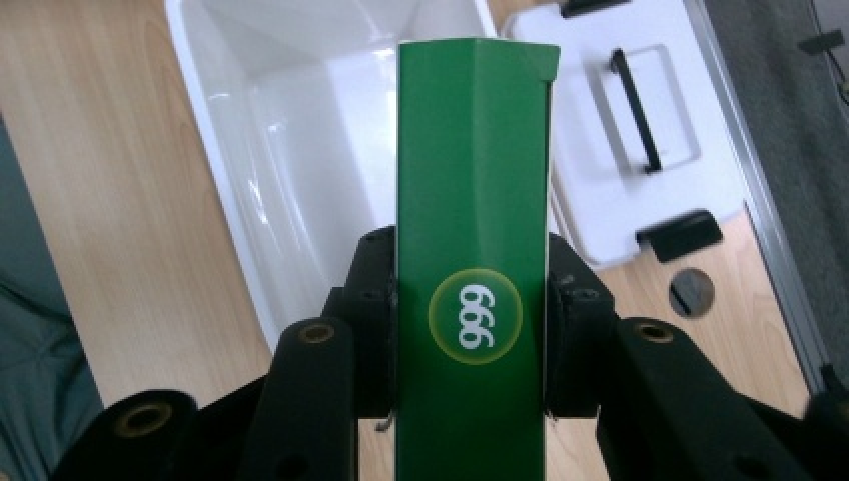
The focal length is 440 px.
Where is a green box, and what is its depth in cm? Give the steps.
Location: (475, 83)
Edge pixels: (397, 259), (545, 260)
Size in pixels = √((545 - 397)² + (260 - 259)²) = 148 px
Actual size ≈ 2.8 cm
Depth = focal length × actual size / size in pixels = 440 × 2.8 / 148 = 8.3 cm
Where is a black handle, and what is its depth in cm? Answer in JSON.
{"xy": [619, 69], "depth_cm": 34.4}
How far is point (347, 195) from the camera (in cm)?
37.1
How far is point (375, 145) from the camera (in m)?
0.38
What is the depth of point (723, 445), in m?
0.05
